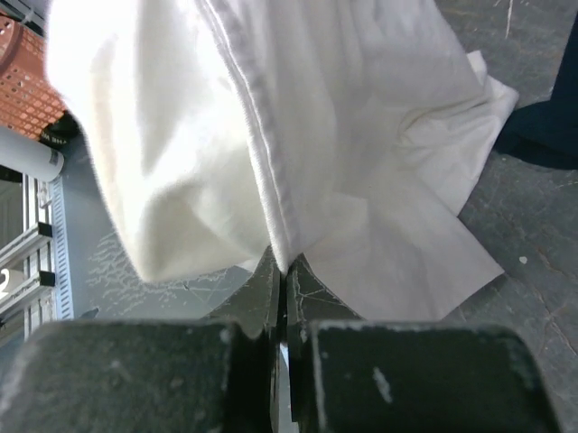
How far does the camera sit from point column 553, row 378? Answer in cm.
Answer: It's 31.2 cm away.
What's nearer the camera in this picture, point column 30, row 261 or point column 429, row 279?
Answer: Point column 429, row 279, it seems.
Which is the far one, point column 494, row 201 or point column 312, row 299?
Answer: My answer is point column 494, row 201.
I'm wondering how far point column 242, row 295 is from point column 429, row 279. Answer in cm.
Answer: Just about 31.9 cm.
